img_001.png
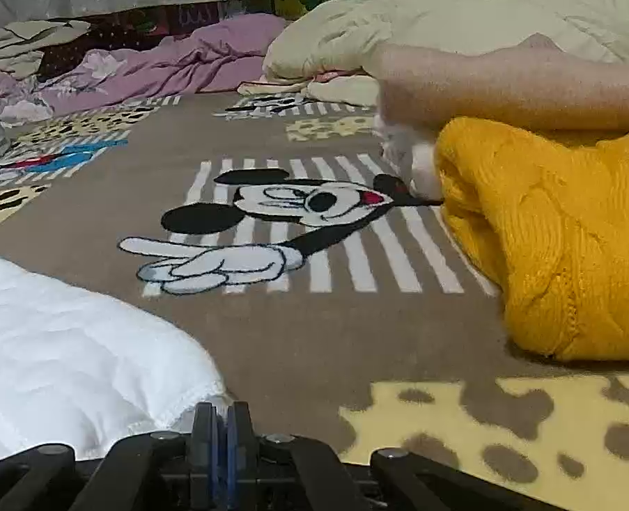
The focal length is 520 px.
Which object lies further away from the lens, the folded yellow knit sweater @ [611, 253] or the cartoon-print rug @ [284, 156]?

the cartoon-print rug

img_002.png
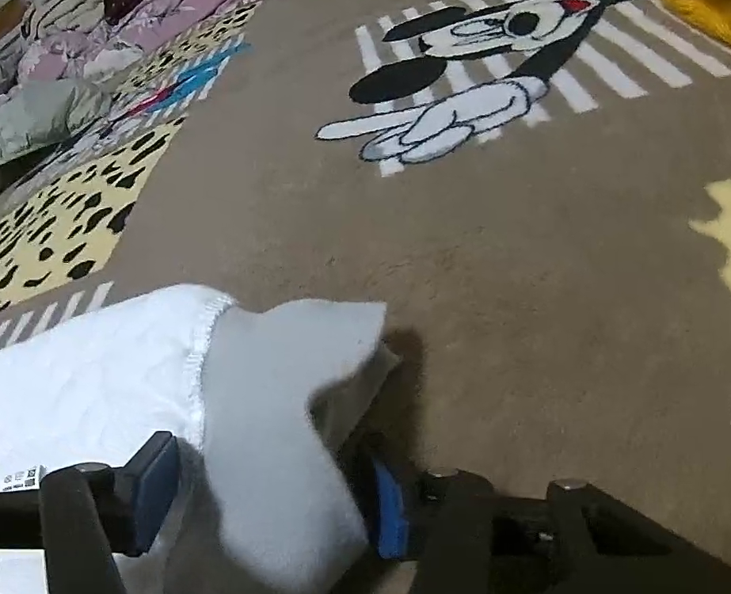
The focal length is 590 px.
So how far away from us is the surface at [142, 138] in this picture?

54.3 cm

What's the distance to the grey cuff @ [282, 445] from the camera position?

12.6 cm

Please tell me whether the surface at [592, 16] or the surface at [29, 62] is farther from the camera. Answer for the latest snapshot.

the surface at [29, 62]

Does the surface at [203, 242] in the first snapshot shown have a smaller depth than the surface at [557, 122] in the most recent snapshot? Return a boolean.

false

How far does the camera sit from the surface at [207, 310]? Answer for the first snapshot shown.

26.2 cm

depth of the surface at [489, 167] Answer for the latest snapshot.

23.8 cm

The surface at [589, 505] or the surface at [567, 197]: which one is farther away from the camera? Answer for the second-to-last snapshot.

the surface at [567, 197]

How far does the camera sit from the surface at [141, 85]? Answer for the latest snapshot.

85.1 cm

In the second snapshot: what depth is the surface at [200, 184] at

35.9 cm

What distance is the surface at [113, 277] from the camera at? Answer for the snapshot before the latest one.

30.2 cm

